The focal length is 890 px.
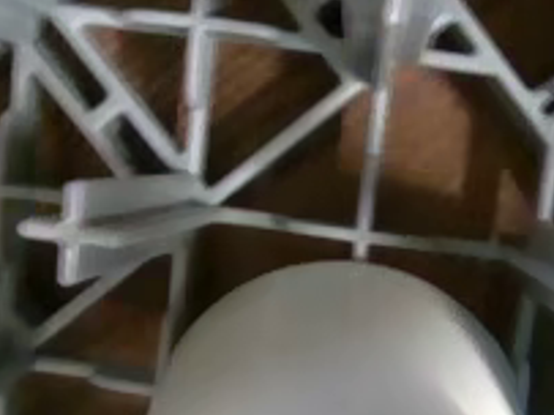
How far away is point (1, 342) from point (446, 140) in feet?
0.35

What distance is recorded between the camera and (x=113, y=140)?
19.8 cm

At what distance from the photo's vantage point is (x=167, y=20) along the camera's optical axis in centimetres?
19.7

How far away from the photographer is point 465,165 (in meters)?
0.20

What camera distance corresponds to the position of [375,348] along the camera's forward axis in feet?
0.44

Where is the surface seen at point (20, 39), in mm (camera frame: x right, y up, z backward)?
(-53, 35, -194)

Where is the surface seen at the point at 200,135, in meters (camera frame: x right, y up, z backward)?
(-0.016, 0.015, -0.196)

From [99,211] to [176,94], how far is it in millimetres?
84

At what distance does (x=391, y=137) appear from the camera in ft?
0.66

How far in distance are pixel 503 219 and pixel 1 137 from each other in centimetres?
11.0

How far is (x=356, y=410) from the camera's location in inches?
4.68

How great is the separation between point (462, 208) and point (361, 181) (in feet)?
0.08

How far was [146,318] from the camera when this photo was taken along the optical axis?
204 mm

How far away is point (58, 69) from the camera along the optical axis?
200 millimetres

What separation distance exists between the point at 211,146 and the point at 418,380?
3.62 inches

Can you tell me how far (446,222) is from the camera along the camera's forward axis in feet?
0.66

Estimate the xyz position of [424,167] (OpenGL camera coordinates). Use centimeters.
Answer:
(3.4, 0.9, -20.1)
